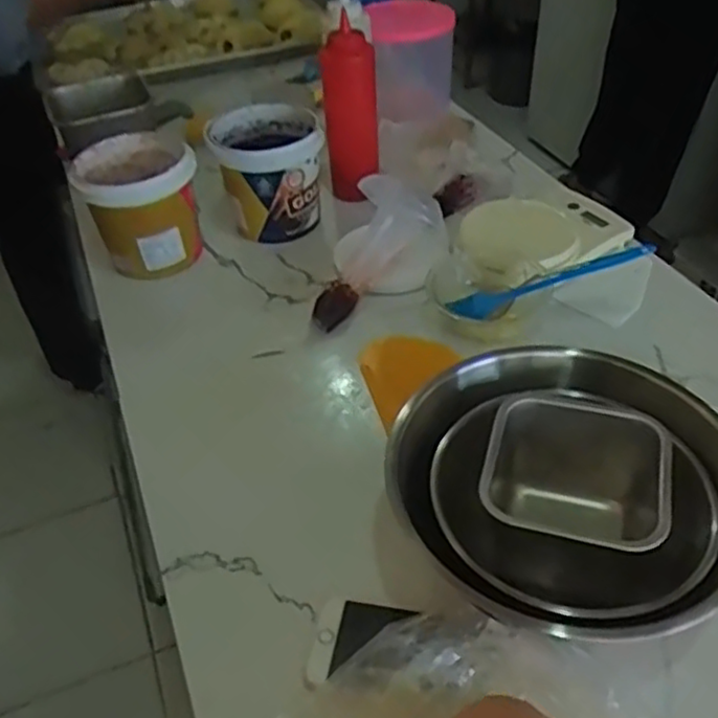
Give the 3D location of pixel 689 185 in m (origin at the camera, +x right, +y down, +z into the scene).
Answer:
(0.907, -0.476, 1.980)

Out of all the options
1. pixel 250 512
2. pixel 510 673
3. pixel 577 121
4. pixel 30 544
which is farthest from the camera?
pixel 577 121

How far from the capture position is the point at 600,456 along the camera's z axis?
53.3 centimetres

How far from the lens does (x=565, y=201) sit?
840mm

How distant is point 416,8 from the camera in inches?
37.68

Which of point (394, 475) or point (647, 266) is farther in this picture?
point (647, 266)

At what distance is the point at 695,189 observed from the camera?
1.997 metres

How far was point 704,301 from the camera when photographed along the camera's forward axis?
2.435 ft

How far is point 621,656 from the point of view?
1.570 feet

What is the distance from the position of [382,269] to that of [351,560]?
0.995 feet

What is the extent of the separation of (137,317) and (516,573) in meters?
0.554

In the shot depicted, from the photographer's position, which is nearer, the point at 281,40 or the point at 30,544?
the point at 281,40

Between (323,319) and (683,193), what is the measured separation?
160.8 centimetres

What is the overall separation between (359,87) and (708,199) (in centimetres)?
156.9

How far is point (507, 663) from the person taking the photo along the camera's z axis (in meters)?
0.430

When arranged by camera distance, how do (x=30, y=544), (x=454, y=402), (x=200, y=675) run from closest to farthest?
1. (x=454, y=402)
2. (x=200, y=675)
3. (x=30, y=544)

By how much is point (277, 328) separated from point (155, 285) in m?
0.191

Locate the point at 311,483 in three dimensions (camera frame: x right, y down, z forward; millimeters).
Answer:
(-47, 122, 711)

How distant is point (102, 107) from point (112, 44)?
1.329 ft

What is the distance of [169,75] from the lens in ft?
3.904

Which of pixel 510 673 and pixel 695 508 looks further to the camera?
pixel 695 508

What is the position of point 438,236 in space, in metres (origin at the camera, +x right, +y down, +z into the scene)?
(0.085, -0.132, 0.771)

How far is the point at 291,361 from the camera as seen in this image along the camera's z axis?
2.401 ft
